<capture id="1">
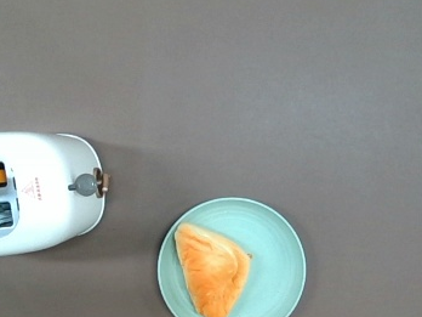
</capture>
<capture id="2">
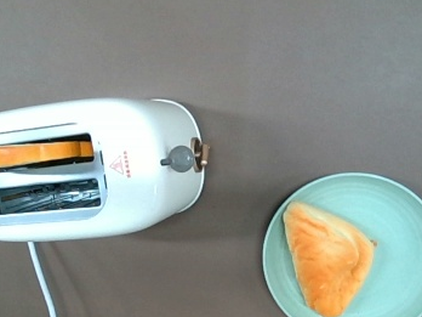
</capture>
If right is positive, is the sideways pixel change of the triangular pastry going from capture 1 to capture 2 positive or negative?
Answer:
Positive.
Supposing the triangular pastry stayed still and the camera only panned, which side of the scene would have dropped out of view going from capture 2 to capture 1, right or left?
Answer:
Left.
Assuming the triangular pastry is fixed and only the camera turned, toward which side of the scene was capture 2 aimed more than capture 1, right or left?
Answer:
Left.
